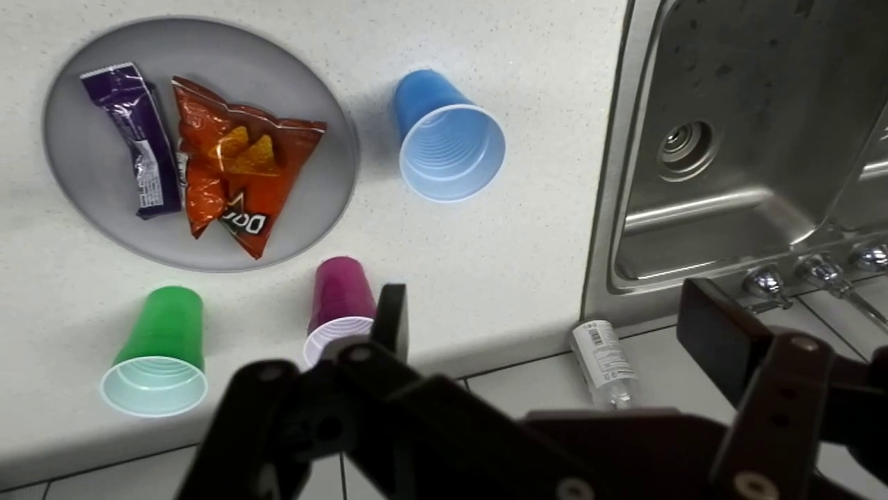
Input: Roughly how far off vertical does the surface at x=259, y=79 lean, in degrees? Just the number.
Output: 90
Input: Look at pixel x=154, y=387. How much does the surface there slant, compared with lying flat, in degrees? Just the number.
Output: 44
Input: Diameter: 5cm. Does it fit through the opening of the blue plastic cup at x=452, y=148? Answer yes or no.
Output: yes
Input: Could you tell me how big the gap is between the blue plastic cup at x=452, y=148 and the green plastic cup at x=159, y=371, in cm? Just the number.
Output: 27
